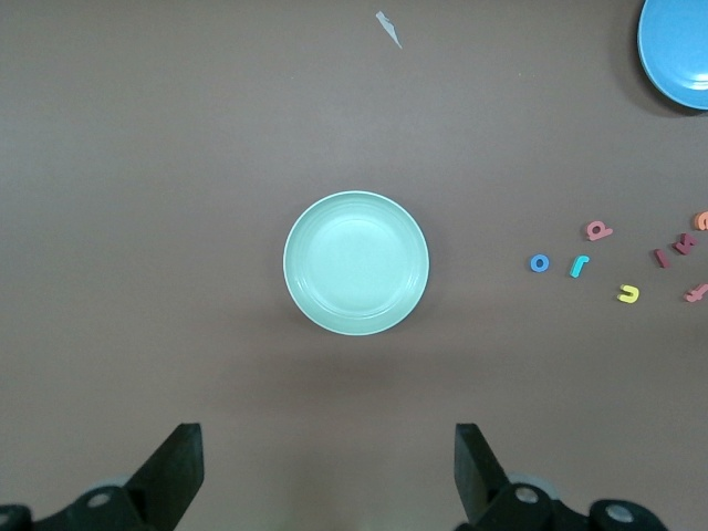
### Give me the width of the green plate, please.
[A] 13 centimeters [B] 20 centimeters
[B]

